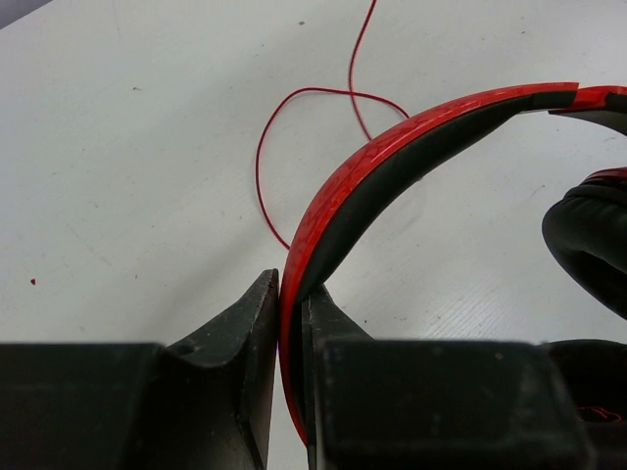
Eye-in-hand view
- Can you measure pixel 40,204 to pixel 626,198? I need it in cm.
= 45.6
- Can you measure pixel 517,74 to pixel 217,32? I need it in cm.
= 35.3
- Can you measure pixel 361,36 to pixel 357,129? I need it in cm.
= 12.6
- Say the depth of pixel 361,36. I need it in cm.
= 45.1
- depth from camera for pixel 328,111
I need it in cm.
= 42.1
